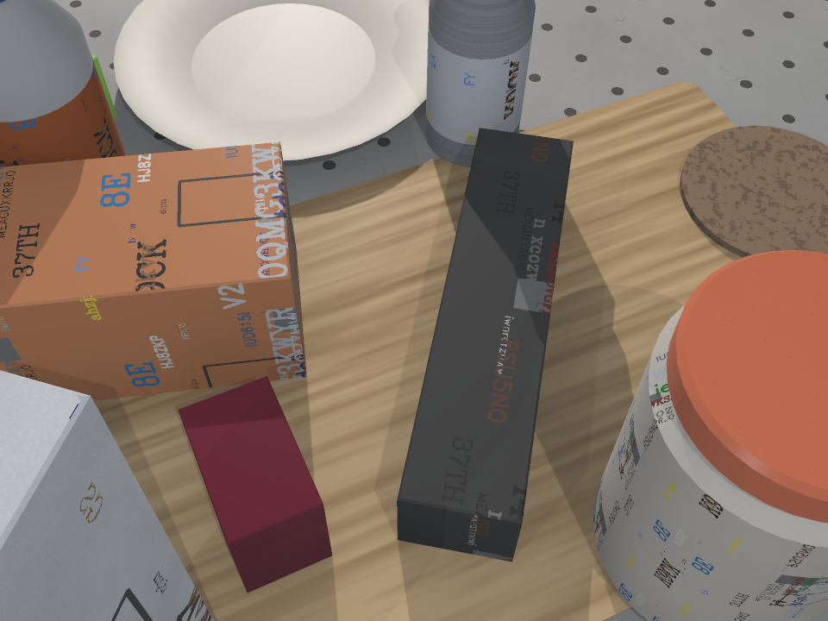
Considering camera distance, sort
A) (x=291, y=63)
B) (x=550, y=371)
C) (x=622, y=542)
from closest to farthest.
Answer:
(x=622, y=542), (x=550, y=371), (x=291, y=63)

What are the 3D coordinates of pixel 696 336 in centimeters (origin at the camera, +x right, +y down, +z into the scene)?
(7.6, 0.7, 24.8)

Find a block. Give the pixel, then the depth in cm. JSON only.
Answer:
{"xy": [257, 483], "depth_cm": 30.2}

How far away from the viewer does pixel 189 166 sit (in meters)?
0.356

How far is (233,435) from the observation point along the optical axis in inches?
12.28

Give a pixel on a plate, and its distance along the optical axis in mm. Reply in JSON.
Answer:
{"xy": [273, 71], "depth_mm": 487}

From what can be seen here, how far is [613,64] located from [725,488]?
316 millimetres

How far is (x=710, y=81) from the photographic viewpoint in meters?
0.491

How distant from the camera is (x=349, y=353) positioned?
1.270ft

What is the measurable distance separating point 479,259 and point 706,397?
0.488 feet

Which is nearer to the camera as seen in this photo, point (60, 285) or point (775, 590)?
point (775, 590)

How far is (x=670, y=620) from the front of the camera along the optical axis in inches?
12.04

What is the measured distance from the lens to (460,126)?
0.431m

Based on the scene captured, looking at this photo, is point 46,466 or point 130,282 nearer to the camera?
point 46,466

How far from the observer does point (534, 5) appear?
1.312 feet

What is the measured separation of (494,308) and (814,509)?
0.154 meters

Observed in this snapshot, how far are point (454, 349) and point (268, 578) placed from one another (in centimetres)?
10.6

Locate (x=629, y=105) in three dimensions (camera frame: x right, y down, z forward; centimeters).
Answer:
(11.2, -10.6, 47.8)

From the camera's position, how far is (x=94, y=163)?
14.03 inches
